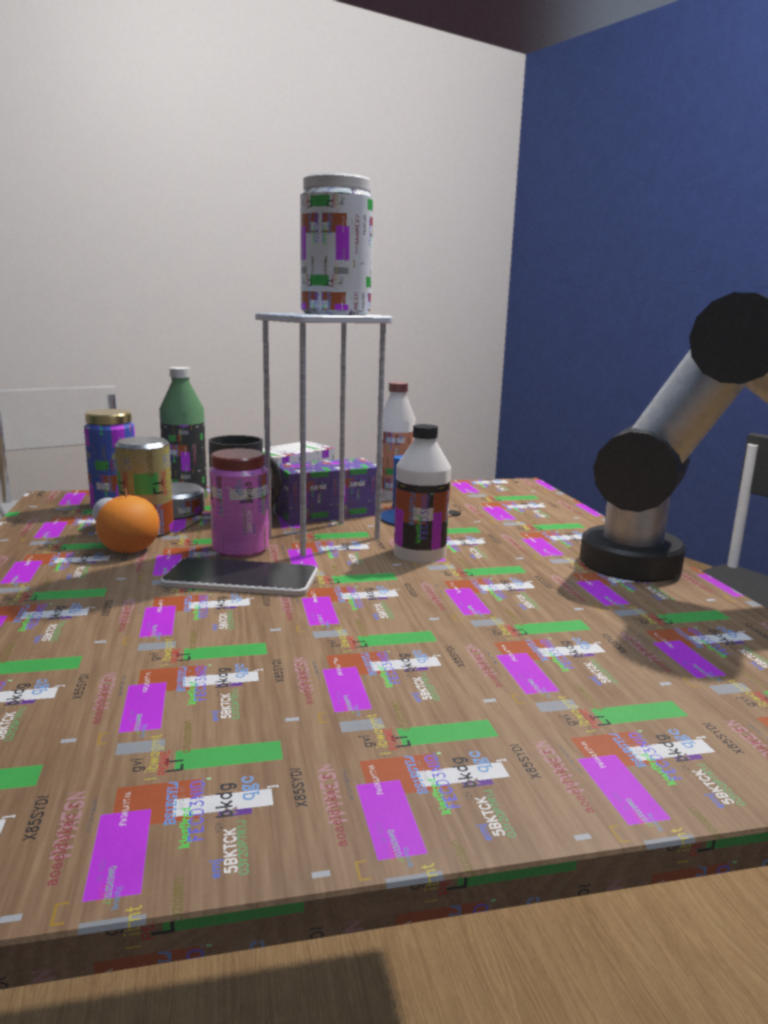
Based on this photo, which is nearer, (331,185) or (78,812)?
(78,812)

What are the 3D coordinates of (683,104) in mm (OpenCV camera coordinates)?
(1356, -1844, 3314)

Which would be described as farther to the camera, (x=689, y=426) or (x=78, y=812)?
(x=689, y=426)

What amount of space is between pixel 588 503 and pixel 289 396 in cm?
174.6

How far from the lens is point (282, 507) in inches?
40.66

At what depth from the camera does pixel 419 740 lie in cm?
52.6

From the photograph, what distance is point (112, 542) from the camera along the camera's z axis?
2.811 feet

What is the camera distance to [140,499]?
87.9cm

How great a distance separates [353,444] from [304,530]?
3.19m

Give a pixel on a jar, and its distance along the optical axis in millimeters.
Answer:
(239, 502), 856 millimeters

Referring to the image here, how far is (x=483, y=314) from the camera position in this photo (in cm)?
432.7

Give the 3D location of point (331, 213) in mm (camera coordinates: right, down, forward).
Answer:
(-59, -335, 822)

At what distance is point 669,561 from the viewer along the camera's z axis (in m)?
0.84

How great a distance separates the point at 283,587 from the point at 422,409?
3558 mm

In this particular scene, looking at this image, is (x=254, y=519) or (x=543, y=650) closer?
(x=543, y=650)

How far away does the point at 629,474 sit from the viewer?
0.82 meters

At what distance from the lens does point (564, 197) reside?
3946mm

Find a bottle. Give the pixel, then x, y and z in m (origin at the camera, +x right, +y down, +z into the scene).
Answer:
[184, 429], at (-0.294, -0.122, 1.079)

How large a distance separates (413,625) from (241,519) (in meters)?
0.27
